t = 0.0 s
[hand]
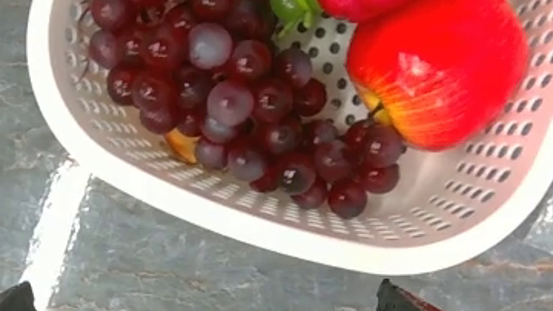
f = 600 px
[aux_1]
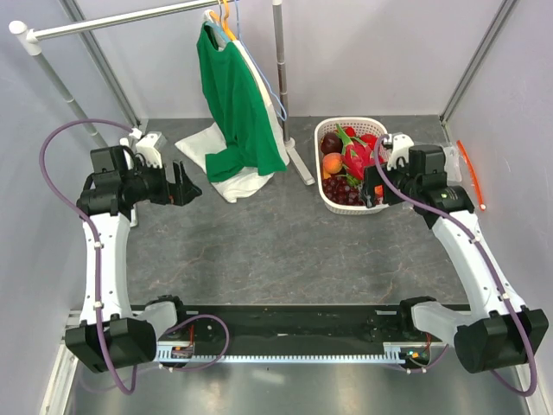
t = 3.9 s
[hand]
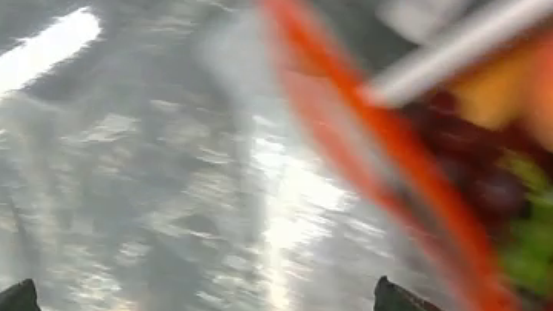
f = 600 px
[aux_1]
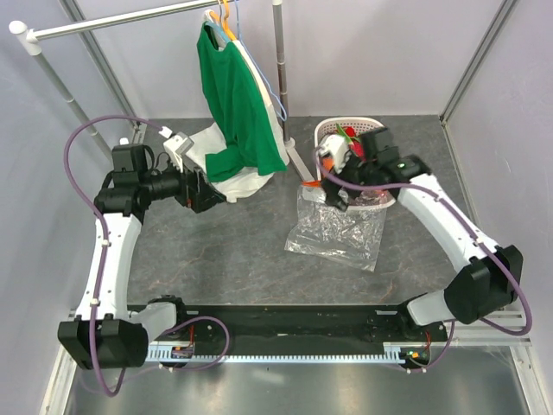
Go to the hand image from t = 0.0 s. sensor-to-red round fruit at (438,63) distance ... 258 millimeters
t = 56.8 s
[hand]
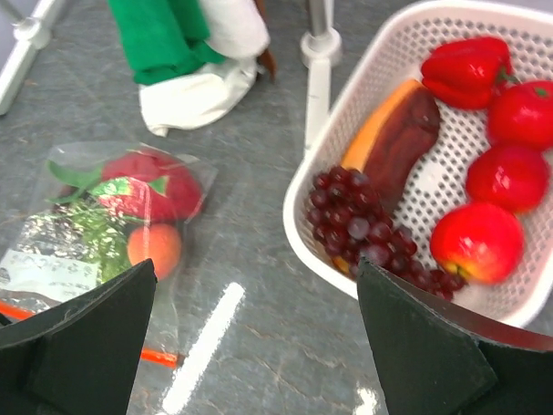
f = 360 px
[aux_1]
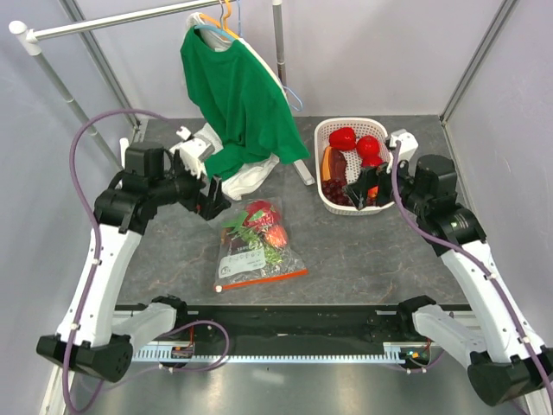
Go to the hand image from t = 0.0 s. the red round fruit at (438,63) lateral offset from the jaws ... 100 millimeters to the right
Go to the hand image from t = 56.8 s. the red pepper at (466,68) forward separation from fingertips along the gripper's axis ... 299 millimeters
